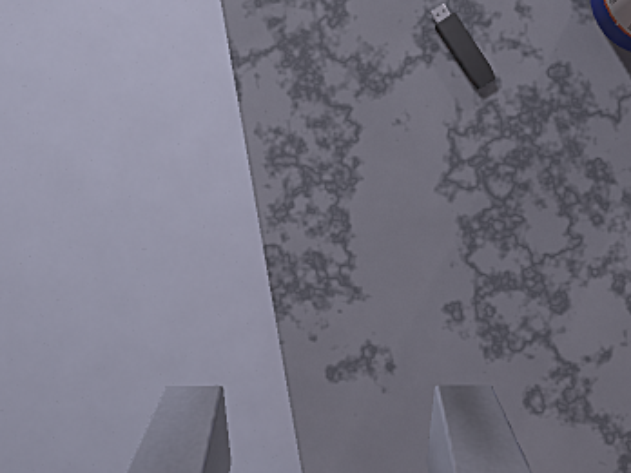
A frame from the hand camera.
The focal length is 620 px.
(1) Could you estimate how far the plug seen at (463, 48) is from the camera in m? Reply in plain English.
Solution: The plug seen at (463, 48) is at a depth of 0.312 m.
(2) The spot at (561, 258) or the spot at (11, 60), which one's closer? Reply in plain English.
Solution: In the comparison between the spot at (11, 60) and the spot at (561, 258), the closer to the camera is the spot at (561, 258).
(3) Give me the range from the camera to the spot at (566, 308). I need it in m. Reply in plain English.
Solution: Looking through the camera, the spot at (566, 308) is about 0.317 m away.
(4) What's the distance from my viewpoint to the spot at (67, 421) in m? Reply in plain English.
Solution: In camera coordinates, the spot at (67, 421) has a depth of 1.219 m.
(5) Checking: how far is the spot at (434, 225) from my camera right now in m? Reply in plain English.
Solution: Measured from the camera, the spot at (434, 225) is 0.321 m away.
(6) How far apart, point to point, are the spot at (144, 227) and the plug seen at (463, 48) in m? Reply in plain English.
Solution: The spot at (144, 227) and the plug seen at (463, 48) sit about 0.977 m from each other.
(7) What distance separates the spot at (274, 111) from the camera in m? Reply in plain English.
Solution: The depth of the spot at (274, 111) is 0.325 m.
